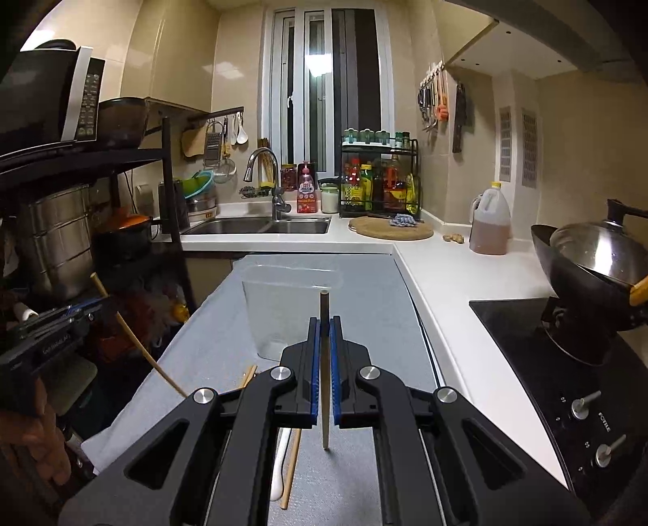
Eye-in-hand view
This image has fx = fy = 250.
Between the surface at [276, 346] and the white counter at [454, 283], the one closer to the camera is the surface at [276, 346].
The segment joining the white counter at [454, 283] and the surface at [172, 225] has a length of 94.1 cm.
The distance between the lens and the surface at [229, 340] is 43.4 cm.
The surface at [476, 226] lies at roughly 71.7 cm from the camera.
The distance from the camera to the surface at [263, 416] comes out to 5.9 cm.
The direct distance between the surface at [380, 290] and the surface at [276, 346] works out to 31.4 cm.
Relative to the camera, the surface at [172, 225] sits at a depth of 80.6 cm.
Of the surface at [380, 290] and the surface at [222, 68], the one with the larger depth is the surface at [222, 68].
